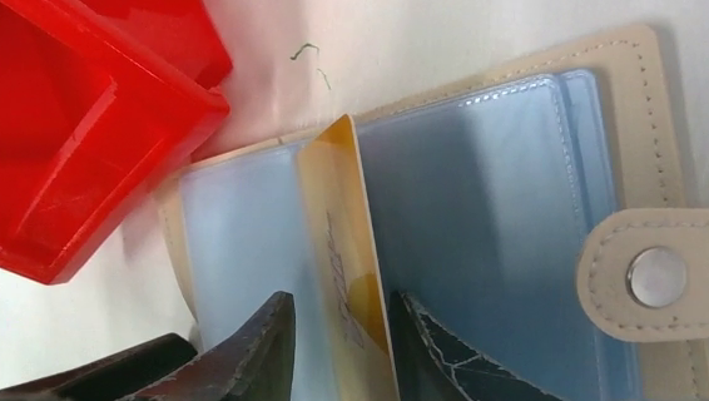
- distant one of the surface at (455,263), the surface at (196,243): surface at (196,243)
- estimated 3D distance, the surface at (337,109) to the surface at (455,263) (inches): 2
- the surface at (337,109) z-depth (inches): 6
